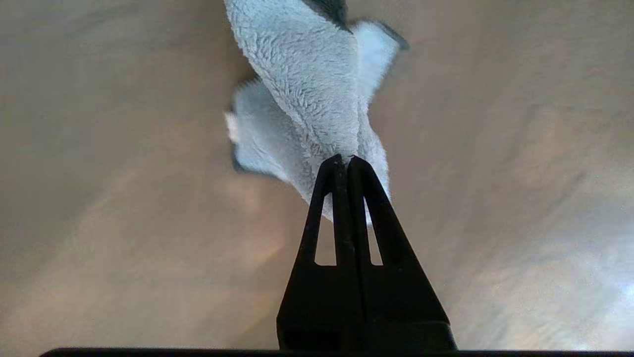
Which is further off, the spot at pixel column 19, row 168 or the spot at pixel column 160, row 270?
the spot at pixel column 160, row 270
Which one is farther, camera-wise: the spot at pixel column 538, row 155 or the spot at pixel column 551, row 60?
the spot at pixel column 538, row 155
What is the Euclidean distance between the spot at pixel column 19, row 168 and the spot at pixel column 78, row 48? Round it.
approximately 9 centimetres
